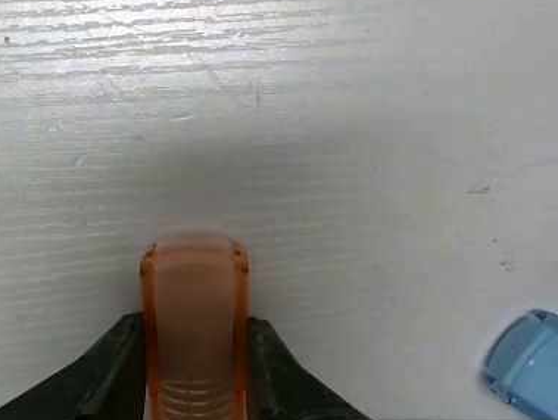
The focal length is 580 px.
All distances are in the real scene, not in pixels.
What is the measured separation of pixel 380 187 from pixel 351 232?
0.01 metres

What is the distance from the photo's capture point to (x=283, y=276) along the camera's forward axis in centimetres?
14.4

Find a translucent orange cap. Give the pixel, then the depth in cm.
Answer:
[195,394], 14.2 cm

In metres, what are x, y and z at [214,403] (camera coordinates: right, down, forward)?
(-0.016, 0.049, 0.143)

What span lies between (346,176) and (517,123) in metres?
0.04

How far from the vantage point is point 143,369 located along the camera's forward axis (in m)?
0.13

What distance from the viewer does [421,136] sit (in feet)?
0.47

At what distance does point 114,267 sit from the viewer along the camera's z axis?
13.6 cm

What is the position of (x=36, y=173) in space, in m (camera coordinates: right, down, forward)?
(-0.056, -0.009, 0.130)

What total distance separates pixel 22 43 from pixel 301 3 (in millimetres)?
62

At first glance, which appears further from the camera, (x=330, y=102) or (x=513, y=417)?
(x=513, y=417)

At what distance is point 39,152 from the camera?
0.13 metres

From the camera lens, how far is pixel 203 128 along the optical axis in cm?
13.5

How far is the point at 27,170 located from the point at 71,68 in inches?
0.99

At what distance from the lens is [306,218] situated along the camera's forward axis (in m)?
0.14

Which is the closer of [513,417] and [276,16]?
[276,16]

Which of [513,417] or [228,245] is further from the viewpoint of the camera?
[513,417]

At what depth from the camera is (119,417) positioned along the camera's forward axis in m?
0.10
